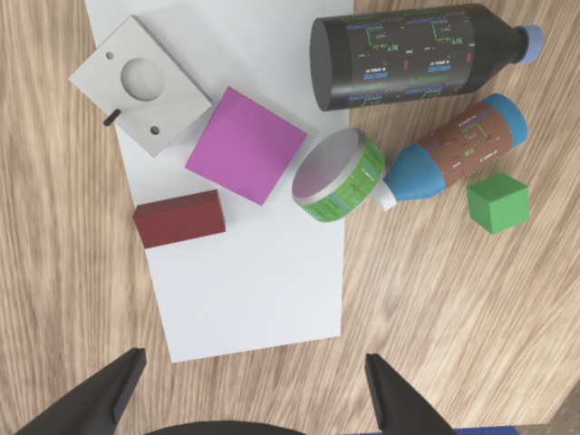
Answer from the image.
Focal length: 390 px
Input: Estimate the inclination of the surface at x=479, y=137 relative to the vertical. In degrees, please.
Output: 61
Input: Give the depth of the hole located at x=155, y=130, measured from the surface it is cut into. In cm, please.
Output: 0.9
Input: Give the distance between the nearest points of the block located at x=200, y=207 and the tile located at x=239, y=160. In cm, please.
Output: 0.7
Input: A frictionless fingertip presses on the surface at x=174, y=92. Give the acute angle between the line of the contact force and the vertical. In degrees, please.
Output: 0
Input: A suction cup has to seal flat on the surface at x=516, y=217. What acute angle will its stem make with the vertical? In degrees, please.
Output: 0
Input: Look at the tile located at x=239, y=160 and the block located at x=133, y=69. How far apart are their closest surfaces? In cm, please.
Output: 0.6
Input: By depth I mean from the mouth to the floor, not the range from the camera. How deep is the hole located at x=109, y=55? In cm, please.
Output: 0.4
